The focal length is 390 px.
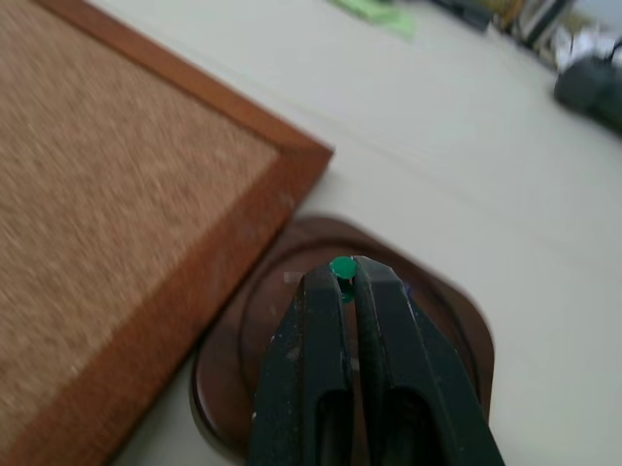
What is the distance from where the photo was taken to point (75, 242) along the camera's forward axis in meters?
0.108

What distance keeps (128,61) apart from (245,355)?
13.6 cm

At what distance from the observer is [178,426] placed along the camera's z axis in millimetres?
100

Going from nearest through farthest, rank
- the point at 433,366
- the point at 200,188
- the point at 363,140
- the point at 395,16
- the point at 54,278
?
the point at 433,366 → the point at 54,278 → the point at 200,188 → the point at 363,140 → the point at 395,16

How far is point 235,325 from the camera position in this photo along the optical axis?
0.111 meters

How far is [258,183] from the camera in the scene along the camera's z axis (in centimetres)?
14.6

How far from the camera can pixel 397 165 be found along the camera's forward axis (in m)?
0.214

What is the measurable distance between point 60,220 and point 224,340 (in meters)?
0.059

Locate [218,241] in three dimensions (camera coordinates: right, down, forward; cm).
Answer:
(-2.8, 0.2, 12.4)

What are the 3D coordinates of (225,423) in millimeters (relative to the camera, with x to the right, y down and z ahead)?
(-20, 48, 95)

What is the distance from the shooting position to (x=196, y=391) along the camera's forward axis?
9.7cm

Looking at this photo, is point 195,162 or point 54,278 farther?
point 195,162

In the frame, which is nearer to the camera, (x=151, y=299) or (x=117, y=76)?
(x=151, y=299)

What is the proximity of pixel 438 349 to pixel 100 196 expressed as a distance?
0.108 metres

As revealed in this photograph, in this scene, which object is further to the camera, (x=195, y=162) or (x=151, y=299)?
(x=195, y=162)

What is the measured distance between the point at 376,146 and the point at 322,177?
0.053m

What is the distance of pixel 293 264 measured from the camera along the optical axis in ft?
0.433

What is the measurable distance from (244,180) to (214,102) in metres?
0.046

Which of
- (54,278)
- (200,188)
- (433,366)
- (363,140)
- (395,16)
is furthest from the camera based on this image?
(395,16)

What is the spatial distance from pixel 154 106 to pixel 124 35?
0.049m

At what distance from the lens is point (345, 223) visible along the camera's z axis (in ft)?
0.503

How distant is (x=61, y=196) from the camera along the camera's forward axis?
0.115 metres

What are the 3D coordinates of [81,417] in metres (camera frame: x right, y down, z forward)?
(-0.050, 0.041, 0.084)
